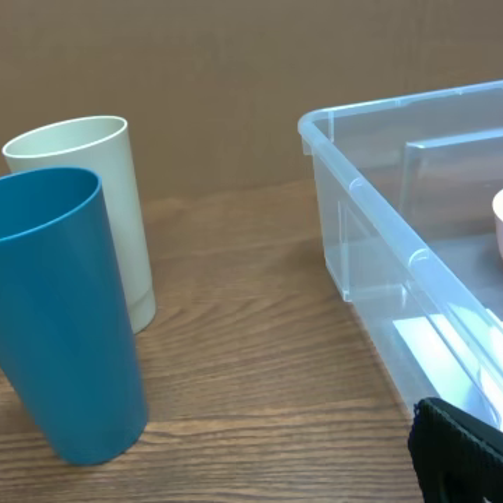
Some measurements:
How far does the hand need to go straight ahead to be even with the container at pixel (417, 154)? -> 12.3 in
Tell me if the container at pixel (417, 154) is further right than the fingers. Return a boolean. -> True
